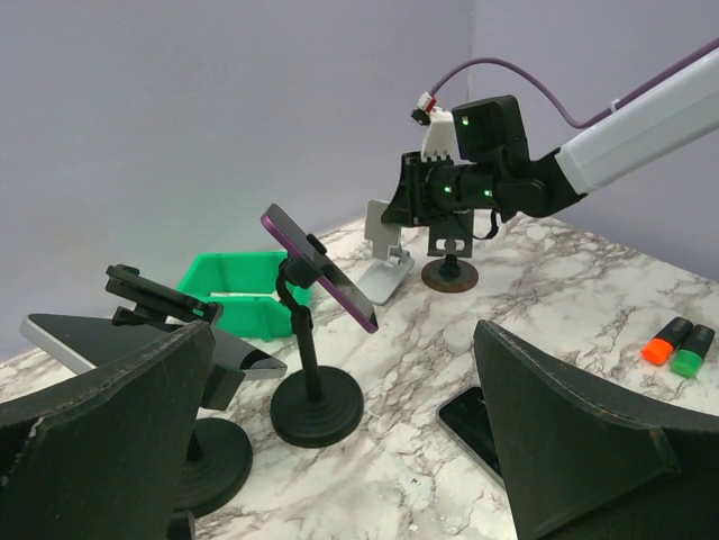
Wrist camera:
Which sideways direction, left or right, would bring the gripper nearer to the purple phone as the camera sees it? Left.
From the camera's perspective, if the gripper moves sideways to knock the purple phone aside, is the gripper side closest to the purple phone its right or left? Left.
